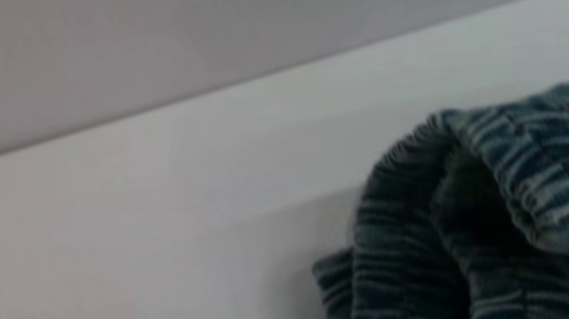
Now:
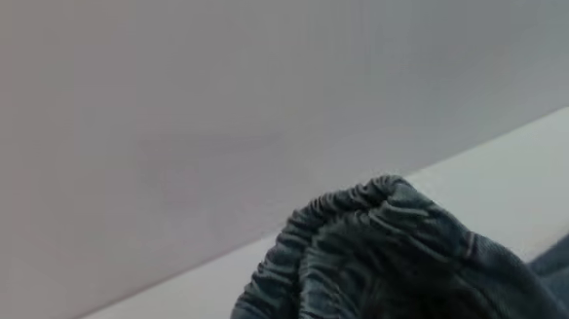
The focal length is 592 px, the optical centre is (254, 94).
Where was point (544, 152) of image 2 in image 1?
out of view
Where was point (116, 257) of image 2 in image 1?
[268, 25]
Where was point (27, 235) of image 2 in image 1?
out of view
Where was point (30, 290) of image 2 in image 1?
[166, 52]
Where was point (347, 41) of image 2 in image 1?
out of view
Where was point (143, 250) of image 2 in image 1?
[300, 21]
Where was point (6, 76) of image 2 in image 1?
out of view
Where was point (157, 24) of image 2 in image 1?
out of view
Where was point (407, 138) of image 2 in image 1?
out of view
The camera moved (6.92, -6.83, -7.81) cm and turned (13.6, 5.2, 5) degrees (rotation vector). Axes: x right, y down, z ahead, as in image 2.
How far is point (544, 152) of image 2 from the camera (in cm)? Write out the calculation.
Same point in image 1: out of view, so can't triangulate
Estimated depth ≈ 45.7 cm
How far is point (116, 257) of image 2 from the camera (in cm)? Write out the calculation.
Same point in image 1: (268, 25)
Lens distortion: small
Corrected for the turn = (268, 25) rotated by (-13.6, -5.2, -5) degrees = (214, 168)
Disparity in x = 214 − 116 = 98 px
Pixels from centre = 214 − 254 = -40 px
Depth = (focal length × move right − pixels from centre × move ahead) / disparity = (592 × 6.92 − (-40) × (-7.81)) / 98 = (4096.64 − 312.4) / 98 = 3784.24 / 98 = 38.6 cm
